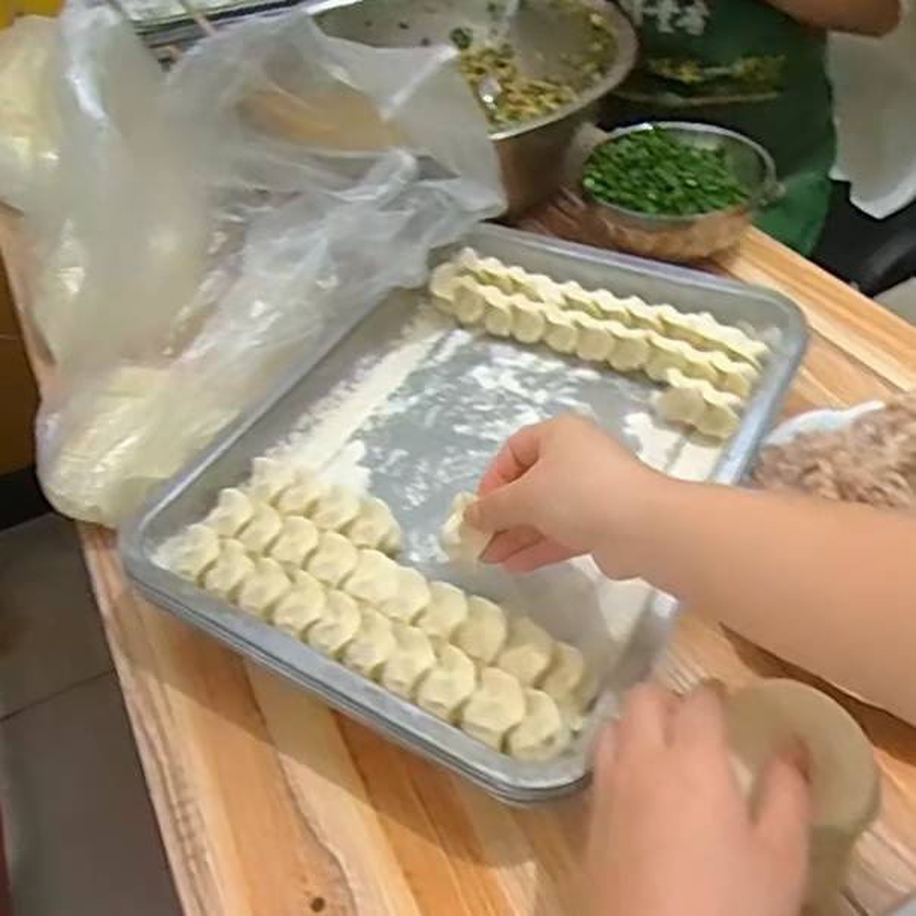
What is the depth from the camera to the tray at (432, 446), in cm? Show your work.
Edge pixels: (653, 259), (387, 737)
Actual size across the line of sight ≈ 34.5 cm
Size in the image = √((653 - 387)² + (737 - 259)²) = 547 px
Focal length ≈ 860 px
Distance = focal length × actual size / size in the image = 860 × 34.5 / 547 = 54.2 cm
